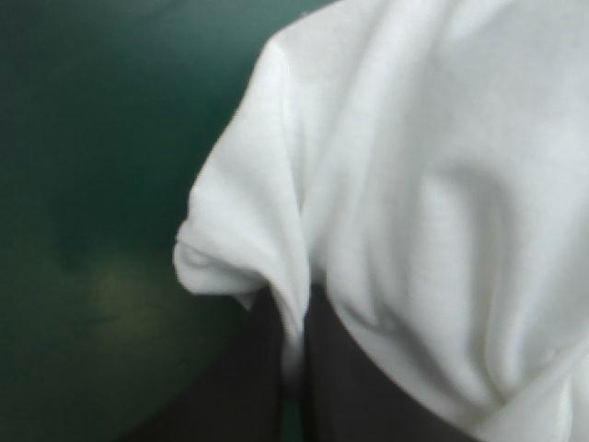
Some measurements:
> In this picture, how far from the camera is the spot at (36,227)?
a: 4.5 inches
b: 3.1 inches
a
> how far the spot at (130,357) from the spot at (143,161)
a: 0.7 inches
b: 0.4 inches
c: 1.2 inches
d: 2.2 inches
d
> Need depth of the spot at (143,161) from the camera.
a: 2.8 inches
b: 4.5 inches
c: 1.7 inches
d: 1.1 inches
b
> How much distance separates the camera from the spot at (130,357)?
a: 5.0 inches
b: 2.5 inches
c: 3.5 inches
a
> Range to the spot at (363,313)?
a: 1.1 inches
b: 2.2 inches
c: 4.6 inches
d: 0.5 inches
c
